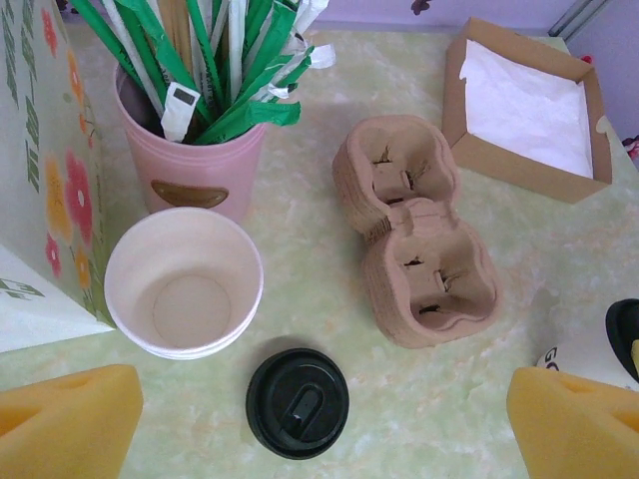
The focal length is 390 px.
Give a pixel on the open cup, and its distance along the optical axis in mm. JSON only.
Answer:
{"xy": [185, 295], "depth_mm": 326}

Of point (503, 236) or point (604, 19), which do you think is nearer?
point (503, 236)

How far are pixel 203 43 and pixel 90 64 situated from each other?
0.855 feet

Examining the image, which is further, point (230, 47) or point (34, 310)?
point (34, 310)

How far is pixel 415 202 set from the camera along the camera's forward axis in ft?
1.165

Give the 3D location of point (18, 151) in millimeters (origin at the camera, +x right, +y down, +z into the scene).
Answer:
(-132, -38, 170)

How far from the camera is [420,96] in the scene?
1.763 ft

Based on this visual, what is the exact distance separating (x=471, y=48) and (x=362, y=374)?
468 millimetres

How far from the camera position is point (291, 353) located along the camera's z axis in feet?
1.125

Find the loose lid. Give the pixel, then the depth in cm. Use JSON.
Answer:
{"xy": [298, 402], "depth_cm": 32.0}

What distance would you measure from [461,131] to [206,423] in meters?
0.410

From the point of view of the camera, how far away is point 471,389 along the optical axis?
1.317 feet

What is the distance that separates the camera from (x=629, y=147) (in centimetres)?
65.5

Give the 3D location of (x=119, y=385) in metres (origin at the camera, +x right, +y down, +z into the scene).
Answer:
(-0.044, 0.032, 0.086)

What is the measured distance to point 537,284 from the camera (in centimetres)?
47.3

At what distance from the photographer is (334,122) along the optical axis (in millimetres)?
481

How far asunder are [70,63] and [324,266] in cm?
27.7

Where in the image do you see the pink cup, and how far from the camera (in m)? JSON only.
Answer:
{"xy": [191, 150], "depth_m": 0.246}

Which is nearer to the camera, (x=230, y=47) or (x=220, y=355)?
(x=230, y=47)

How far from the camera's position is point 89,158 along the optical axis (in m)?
0.319
